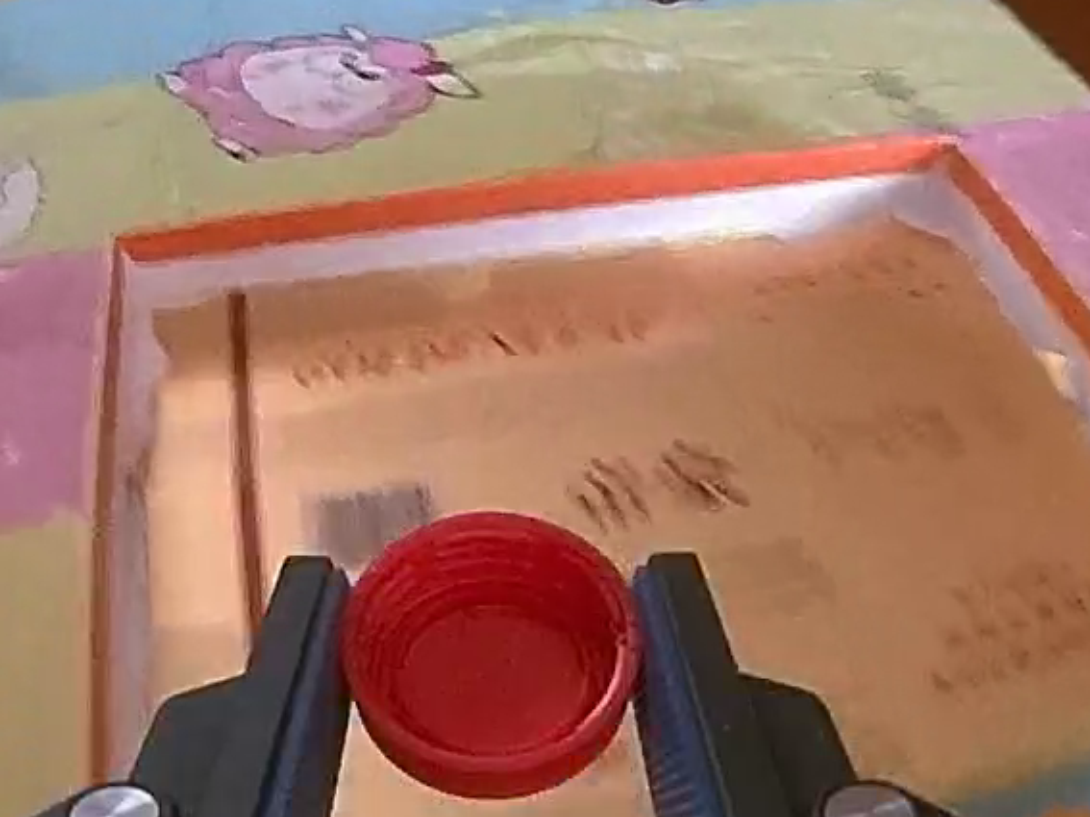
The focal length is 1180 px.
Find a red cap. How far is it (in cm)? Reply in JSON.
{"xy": [487, 658], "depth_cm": 11.8}
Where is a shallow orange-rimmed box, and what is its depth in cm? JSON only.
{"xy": [527, 198], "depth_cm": 39.1}
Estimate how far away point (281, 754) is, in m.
0.09
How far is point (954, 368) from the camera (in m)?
0.36
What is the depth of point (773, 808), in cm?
7.6
